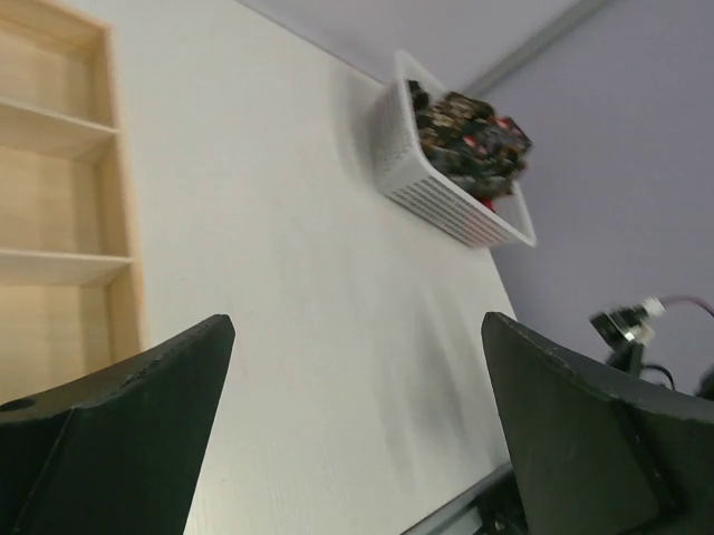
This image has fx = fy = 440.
- Can you measure point x=543, y=324 to point x=169, y=408? Give it in inches. Number only.
= 34.9
- How far does the camera sit from point x=623, y=379? Give it in inches. Number only.
= 3.5
- Find which of point x=69, y=159 and point x=648, y=362 lies farther from the camera.
= point x=648, y=362
- How far away from the viewer does point x=543, y=324 sit? Give it in inches. Number only.
= 34.5
- Looking at this photo, is point x=609, y=329 or point x=169, y=408 farther from where the picture was taken?
= point x=609, y=329
